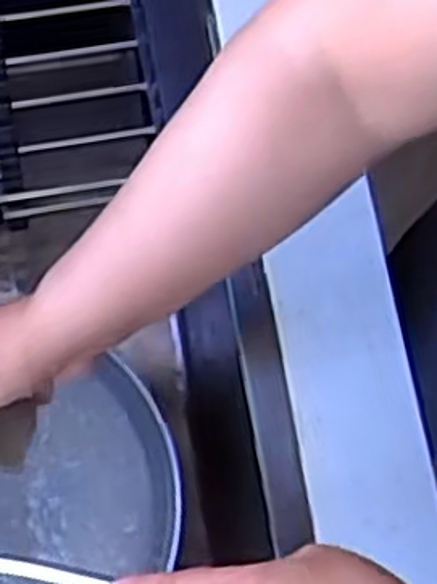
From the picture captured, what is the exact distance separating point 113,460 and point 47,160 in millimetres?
219

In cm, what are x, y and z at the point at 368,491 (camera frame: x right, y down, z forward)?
(8.3, 11.1, 58.3)

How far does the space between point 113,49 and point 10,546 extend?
1.200 feet

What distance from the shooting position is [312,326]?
607 millimetres

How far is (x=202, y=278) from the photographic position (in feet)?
1.624

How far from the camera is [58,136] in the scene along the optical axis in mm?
709

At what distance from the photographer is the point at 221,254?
486mm

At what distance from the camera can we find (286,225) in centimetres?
48.2

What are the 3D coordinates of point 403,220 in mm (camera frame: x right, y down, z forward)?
(127, -51, 710)

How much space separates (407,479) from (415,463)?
0.010 meters

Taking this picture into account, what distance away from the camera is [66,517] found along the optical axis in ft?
2.293

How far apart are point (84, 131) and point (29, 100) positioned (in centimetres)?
4.8

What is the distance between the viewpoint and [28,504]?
2.319 ft

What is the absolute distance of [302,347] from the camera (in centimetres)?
60.6

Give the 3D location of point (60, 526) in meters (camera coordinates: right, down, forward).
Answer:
(-0.111, 0.163, 0.698)

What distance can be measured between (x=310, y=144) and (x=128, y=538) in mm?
351

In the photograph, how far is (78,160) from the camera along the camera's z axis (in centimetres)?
70.9

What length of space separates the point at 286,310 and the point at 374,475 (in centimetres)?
10.7
